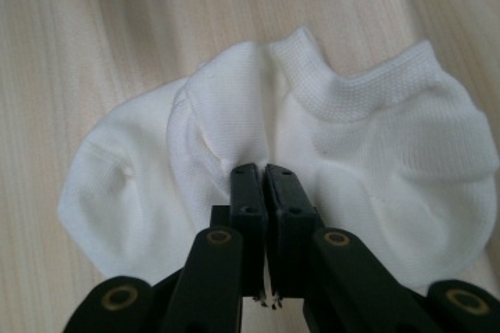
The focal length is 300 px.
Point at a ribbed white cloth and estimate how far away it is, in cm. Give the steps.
Pixel: (381, 136)
Edges: (77, 153), (497, 160)
Apparent size = √((497 - 77)² + (160 - 153)²) = 420 px
Physical size ≈ 15.3 cm
Depth = focal length × physical size / apparent size = 300 × 15.3 / 420 = 10.9 cm
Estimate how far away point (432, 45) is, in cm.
11.3
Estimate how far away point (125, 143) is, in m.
0.129
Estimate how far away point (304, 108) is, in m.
0.105
